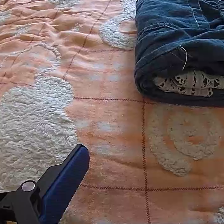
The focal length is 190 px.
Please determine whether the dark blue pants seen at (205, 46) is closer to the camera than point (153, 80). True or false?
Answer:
true
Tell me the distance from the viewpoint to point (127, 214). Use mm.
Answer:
Maybe 120 mm.
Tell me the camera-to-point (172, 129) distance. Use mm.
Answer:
I'd say 149 mm.
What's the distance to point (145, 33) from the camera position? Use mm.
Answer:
Its depth is about 161 mm.
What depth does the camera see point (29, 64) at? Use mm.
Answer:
Around 204 mm.
